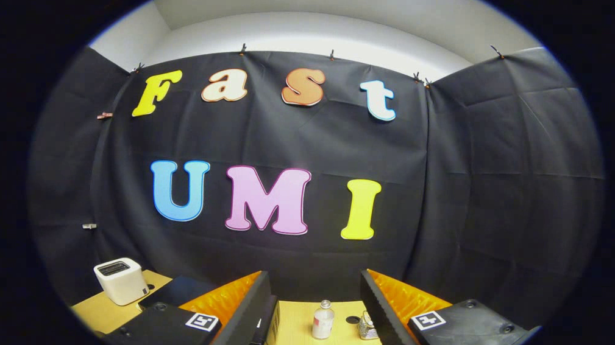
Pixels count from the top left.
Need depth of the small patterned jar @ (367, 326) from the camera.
Its depth is about 16.0 in.

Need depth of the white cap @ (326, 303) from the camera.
Its depth is about 17.1 in.

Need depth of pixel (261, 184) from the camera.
Its depth is about 33.0 in.

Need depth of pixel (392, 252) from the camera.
Its depth is about 33.8 in.

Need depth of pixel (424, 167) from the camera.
Its depth is about 36.3 in.

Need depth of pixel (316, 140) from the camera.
Its depth is about 34.6 in.

